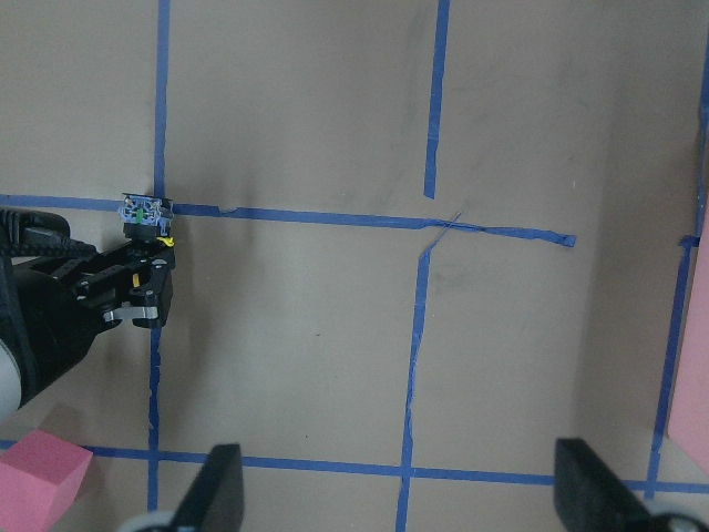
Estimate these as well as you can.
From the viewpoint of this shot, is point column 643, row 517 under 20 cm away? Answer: yes
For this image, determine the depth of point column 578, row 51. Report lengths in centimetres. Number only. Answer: 44.5
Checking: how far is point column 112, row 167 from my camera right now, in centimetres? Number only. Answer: 46.0
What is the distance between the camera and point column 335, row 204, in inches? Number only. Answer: 18.2
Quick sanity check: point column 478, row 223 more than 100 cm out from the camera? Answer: no
